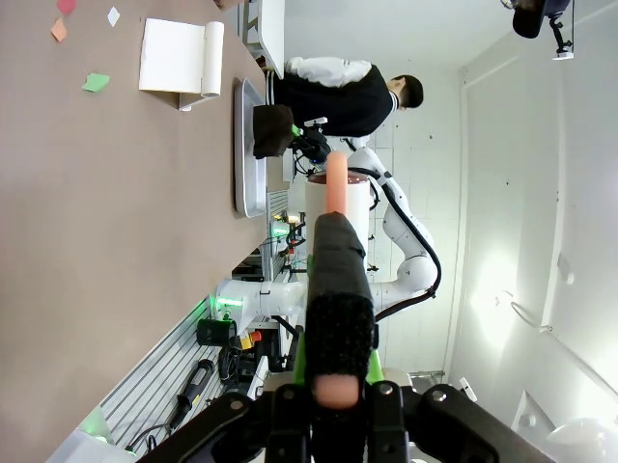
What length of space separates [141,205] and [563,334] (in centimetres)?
258.3

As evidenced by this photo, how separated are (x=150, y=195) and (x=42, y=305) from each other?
0.23 meters

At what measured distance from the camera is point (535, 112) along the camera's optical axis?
2.29 m

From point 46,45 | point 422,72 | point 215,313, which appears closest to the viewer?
point 46,45

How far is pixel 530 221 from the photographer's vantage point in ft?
8.16

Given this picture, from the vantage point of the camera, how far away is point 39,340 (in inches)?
8.53

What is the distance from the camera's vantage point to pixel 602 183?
156.6 cm

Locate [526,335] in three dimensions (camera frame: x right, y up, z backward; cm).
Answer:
(179.9, -81.6, -243.8)

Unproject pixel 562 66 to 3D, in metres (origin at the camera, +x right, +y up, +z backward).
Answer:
(1.782, 1.203, -1.796)

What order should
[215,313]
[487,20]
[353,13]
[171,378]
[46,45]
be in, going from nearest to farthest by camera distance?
[46,45] < [171,378] < [215,313] < [487,20] < [353,13]

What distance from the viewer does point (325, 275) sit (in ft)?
0.31

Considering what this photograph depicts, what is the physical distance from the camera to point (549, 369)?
2.02 m

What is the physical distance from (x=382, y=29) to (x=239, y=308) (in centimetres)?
327.4

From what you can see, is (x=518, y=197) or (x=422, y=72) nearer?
(x=518, y=197)

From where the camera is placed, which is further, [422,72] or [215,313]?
[422,72]

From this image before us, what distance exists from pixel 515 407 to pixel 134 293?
3.18m

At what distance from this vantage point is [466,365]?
3.70 meters

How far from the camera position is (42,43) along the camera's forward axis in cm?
19.6

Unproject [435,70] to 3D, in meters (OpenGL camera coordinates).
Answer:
(1.611, 2.128, -3.958)

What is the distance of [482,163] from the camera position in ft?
11.50

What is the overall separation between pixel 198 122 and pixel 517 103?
3055 mm

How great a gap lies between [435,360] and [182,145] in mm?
4753

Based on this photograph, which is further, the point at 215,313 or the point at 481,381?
the point at 481,381
